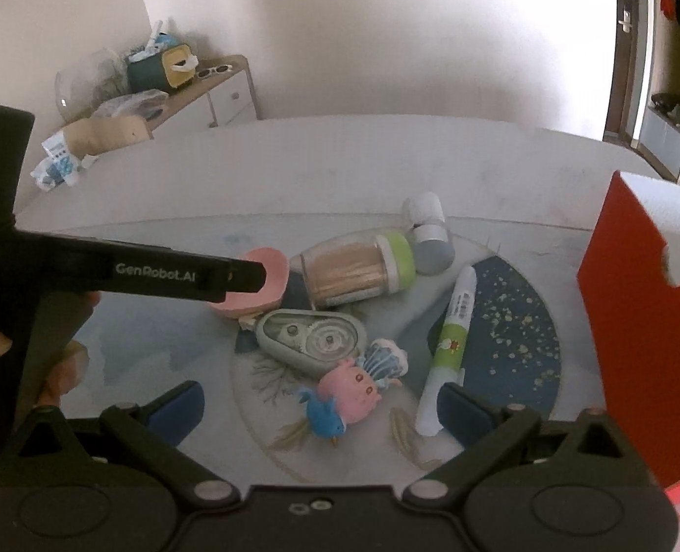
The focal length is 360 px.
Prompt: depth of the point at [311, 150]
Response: ~46.1 cm.

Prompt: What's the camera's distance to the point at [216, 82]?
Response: ~88.4 cm.

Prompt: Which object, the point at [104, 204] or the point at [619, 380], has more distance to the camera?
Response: The point at [104, 204].

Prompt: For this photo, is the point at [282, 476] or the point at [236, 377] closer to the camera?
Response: The point at [282, 476].

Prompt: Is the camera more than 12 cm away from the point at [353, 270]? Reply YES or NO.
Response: YES.

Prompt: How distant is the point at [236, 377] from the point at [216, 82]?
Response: ~93.8 cm.

